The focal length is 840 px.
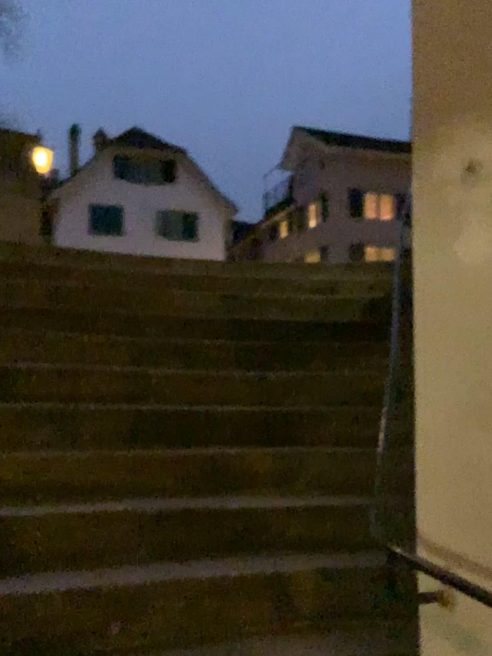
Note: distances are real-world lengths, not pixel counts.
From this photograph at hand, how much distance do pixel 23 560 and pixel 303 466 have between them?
4.01 feet

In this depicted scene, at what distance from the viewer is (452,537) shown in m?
1.59

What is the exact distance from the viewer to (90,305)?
464 cm

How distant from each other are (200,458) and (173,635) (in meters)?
1.03

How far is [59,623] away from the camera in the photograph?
7.30ft

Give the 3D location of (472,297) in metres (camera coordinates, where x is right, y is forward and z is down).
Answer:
(0.43, 1.59, -0.06)

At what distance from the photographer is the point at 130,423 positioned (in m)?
3.47

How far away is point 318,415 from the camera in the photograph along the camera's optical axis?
147 inches

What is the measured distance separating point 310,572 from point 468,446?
1.24m

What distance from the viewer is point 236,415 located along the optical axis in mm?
3679

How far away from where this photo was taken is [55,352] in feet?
13.1

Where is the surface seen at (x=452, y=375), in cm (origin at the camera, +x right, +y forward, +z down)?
(40, 163, 9)

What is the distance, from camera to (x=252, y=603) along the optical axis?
8.14 feet

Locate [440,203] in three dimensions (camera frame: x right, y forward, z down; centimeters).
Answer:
(39, 169, -25)

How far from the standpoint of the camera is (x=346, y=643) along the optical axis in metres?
2.30

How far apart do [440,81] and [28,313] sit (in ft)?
10.1
